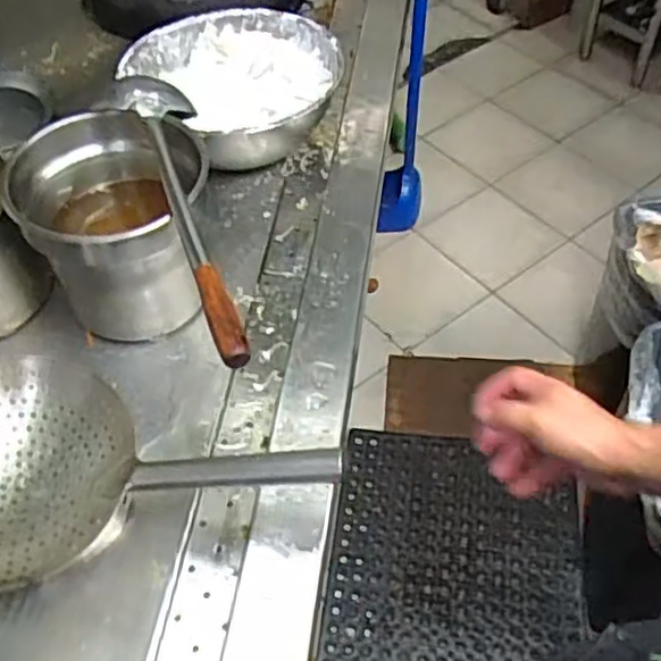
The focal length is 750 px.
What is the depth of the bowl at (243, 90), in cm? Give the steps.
Opposite edges: (114, 75), (343, 75)
Actual span ~ 36.9 cm
Apparent span = 343 - 114 = 229 px
Distance from the camera = focal length * actual span / apparent span = 750 * 36.9 / 229 = 120.9 cm
